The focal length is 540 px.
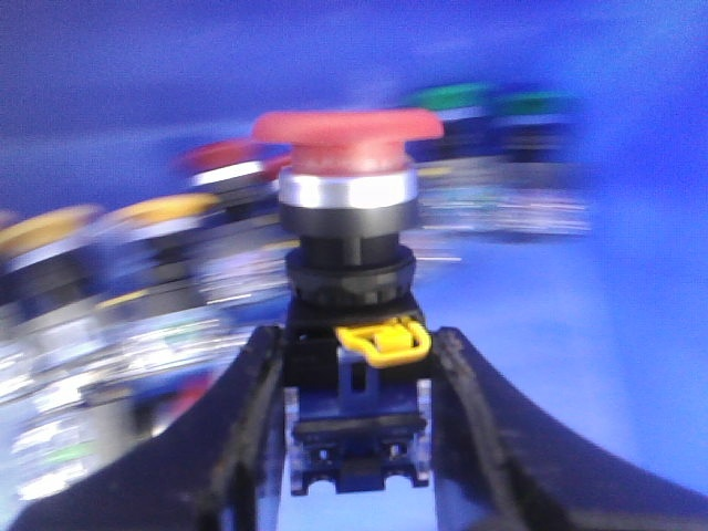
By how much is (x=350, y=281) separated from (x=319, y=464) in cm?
3.7

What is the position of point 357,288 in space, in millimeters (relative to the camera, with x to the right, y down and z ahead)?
(1, 9, 110)

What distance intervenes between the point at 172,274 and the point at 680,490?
0.686 feet

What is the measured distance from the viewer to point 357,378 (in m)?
0.11

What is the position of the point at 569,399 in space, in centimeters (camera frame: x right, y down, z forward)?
(11.4, 8.3, 29.2)

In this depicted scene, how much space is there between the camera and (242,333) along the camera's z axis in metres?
0.24

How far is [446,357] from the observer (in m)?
0.10

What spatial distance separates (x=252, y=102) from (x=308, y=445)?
0.19 m

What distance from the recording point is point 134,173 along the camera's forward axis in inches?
10.24

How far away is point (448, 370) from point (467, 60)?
196 mm

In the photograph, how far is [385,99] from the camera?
0.27 m

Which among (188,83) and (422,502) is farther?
(422,502)

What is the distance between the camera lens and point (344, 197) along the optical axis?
0.339 ft

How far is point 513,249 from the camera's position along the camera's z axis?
0.944 feet

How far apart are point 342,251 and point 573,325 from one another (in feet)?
0.70

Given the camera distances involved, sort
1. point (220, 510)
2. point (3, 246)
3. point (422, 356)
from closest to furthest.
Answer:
1. point (220, 510)
2. point (422, 356)
3. point (3, 246)

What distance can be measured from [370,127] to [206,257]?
0.513ft

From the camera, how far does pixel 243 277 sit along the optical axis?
0.24 meters

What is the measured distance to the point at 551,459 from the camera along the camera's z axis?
0.07 m

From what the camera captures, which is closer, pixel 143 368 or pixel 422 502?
pixel 143 368

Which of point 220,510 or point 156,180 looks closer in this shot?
point 220,510

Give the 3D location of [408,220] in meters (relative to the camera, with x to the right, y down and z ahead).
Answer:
(0.011, -0.005, 0.113)

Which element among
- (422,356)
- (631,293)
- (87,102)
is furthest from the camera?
(631,293)
